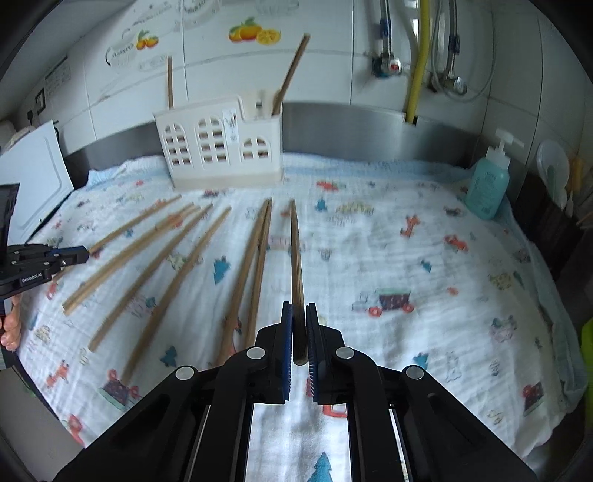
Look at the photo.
<question>distance from camera to point (135, 128)?
(A) 37.1 centimeters
(B) 25.5 centimeters</question>
<answer>A</answer>
<question>Which one is more distant from the lens: point (202, 156) or point (290, 409)?
(A) point (202, 156)
(B) point (290, 409)</question>
<answer>A</answer>
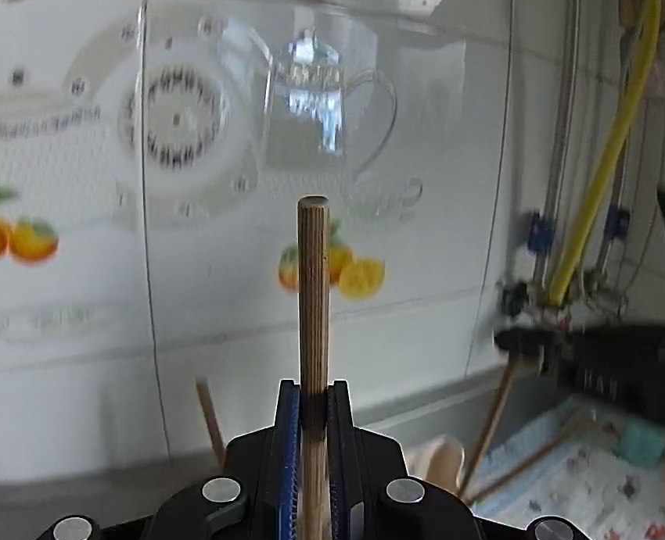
<question>distance from camera to point (289, 251)?
(A) 18.7 centimeters
(B) 26.3 centimeters
(C) 36.9 centimeters
(D) 13.3 centimeters</question>
<answer>C</answer>
<question>Which one is more distant from the lens: point (653, 209) or point (238, 353)?
(A) point (653, 209)
(B) point (238, 353)</question>
<answer>A</answer>
